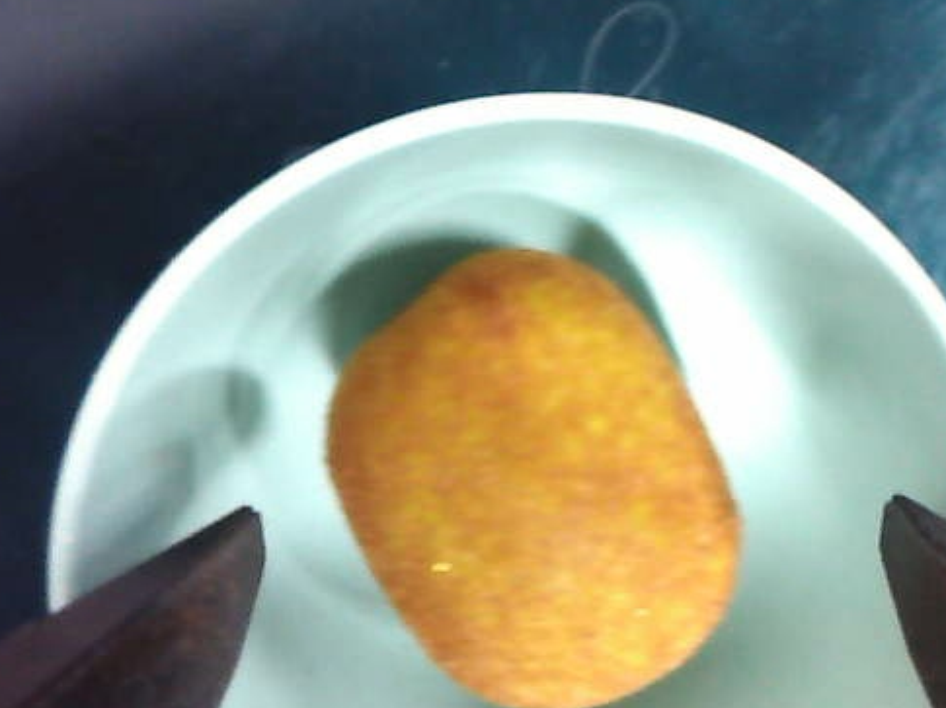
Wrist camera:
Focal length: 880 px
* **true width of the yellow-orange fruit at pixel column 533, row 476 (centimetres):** 5.4
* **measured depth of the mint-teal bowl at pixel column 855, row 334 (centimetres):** 13.5
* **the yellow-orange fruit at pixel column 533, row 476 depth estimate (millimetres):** 123
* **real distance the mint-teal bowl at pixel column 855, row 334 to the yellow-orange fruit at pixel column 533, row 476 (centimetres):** 5.3
